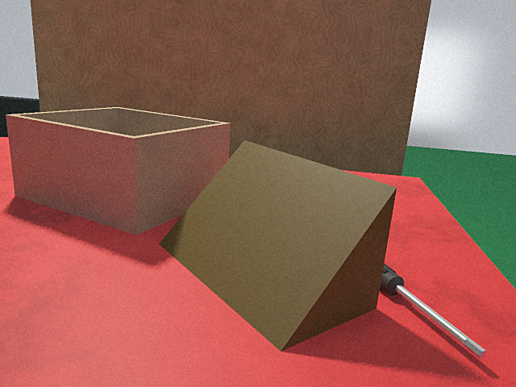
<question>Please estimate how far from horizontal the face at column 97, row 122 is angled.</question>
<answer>around 90 deg</answer>
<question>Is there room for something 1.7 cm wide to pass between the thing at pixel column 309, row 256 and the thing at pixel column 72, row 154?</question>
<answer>yes</answer>
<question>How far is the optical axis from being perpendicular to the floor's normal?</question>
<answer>around 17 deg</answer>
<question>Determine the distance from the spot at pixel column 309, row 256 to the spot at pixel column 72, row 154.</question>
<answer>around 22.2 cm</answer>
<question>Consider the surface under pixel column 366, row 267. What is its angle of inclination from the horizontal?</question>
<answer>around 90 deg</answer>
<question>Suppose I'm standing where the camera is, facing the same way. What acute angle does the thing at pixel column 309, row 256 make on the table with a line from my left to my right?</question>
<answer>around 54 deg</answer>
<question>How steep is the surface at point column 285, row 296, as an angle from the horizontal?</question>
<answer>around 45 deg</answer>
